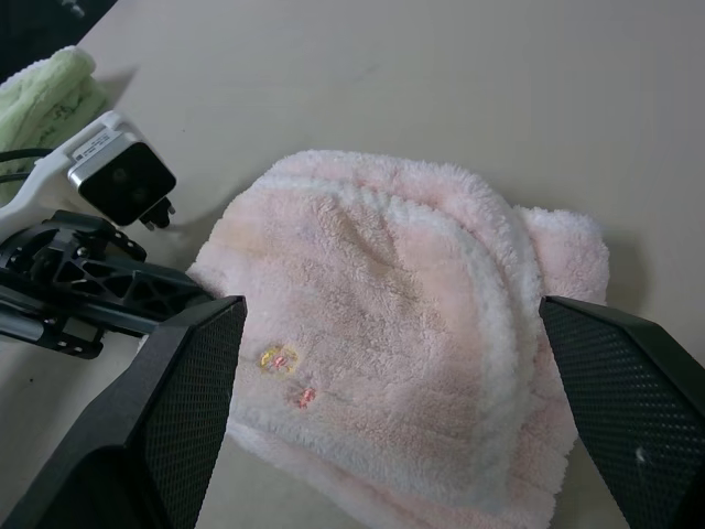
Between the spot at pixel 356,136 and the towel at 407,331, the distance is 13.1cm.
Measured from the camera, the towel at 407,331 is 14.6cm away.
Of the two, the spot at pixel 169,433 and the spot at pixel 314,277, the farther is the spot at pixel 314,277.
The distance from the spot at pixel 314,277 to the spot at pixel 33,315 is 12.0cm.
